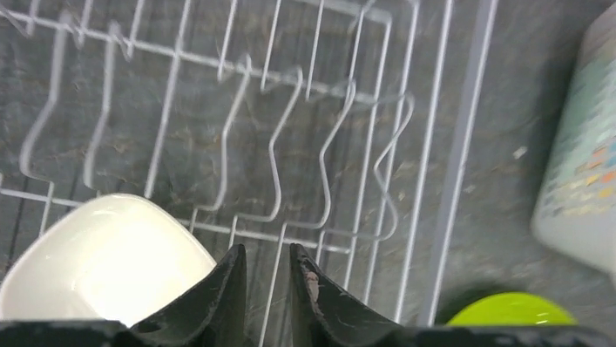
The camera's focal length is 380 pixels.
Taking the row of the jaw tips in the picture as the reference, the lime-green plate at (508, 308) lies below it.
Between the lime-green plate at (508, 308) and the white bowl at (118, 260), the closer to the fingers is the white bowl.
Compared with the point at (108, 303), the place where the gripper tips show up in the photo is higher.
